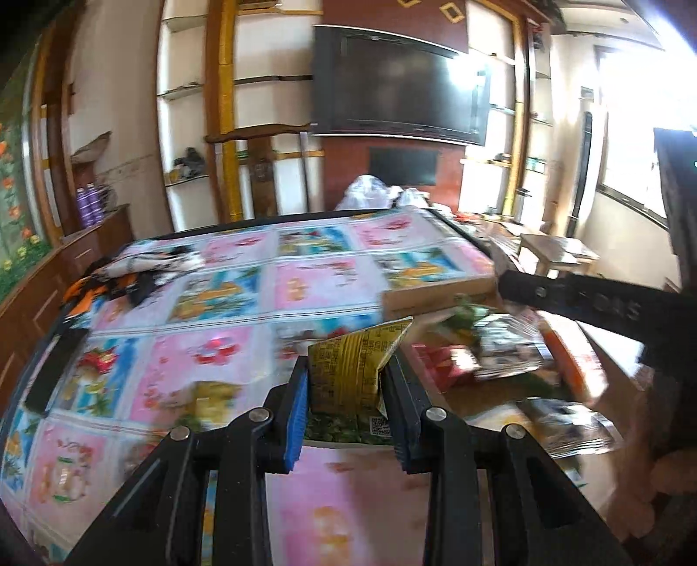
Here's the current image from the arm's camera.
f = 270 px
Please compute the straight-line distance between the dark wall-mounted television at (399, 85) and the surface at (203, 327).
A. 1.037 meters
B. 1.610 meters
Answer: B
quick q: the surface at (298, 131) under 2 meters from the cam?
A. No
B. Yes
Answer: B
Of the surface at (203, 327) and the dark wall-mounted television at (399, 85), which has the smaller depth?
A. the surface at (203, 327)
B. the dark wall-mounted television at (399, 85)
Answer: A
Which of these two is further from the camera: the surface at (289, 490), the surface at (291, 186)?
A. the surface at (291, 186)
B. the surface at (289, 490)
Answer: A
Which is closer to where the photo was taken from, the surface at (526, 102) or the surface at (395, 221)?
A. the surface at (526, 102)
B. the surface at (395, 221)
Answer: B
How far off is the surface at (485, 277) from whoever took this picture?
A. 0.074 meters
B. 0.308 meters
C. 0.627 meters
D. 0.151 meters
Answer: B
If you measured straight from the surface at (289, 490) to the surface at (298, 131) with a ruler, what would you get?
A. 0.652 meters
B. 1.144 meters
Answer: B
